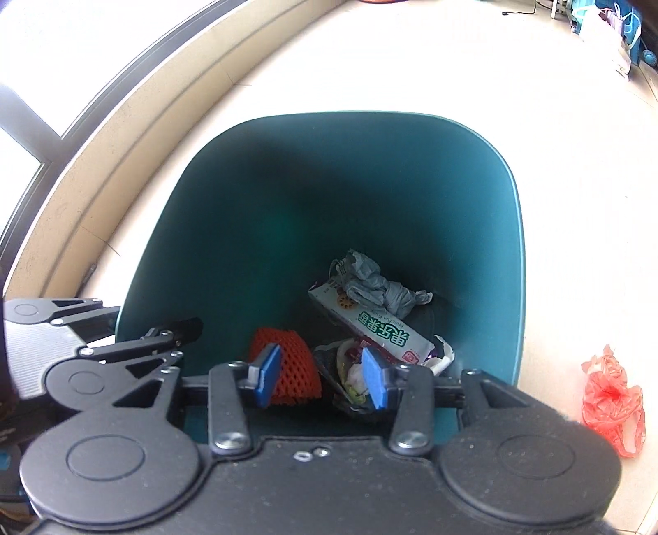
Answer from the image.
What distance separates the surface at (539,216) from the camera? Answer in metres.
0.403 m.

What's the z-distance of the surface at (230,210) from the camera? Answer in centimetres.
25.6 cm.

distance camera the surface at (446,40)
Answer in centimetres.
63.1 cm.

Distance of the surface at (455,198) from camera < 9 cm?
No.

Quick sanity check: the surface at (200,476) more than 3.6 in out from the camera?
No.

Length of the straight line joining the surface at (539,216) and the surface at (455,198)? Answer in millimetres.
314 mm.

